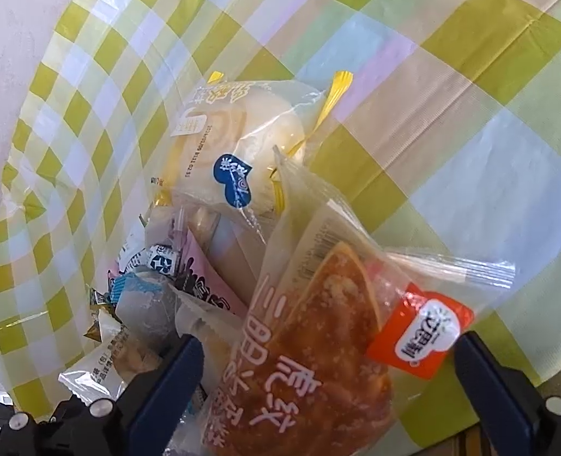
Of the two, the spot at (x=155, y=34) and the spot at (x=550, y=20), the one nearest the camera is the spot at (x=550, y=20).
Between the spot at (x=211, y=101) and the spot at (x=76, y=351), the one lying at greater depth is the spot at (x=76, y=351).
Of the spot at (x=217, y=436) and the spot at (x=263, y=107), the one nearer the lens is the spot at (x=217, y=436).
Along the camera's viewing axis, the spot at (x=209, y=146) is fifteen centimetres out.
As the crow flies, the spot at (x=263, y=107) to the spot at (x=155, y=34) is thirty-four centimetres.
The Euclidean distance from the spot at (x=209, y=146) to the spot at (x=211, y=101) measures three centimetres.
